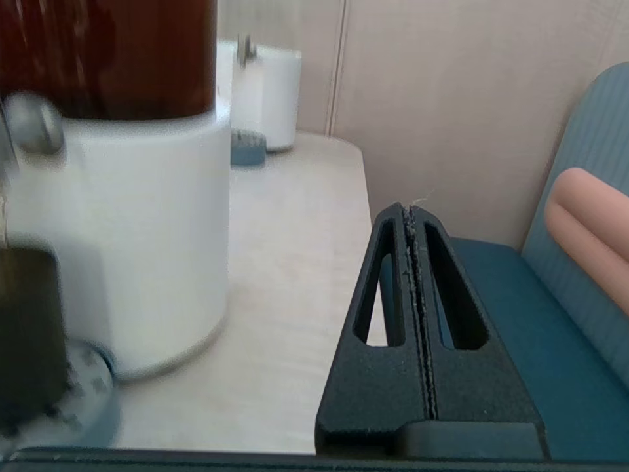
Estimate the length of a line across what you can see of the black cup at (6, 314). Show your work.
Actual size ≈ 12.1 cm
Edge pixels: (6, 249), (6, 430)
Size in the image = 430 - 249 = 181 px
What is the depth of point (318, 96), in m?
1.25
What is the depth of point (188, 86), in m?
0.33
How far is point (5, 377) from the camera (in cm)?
25.9
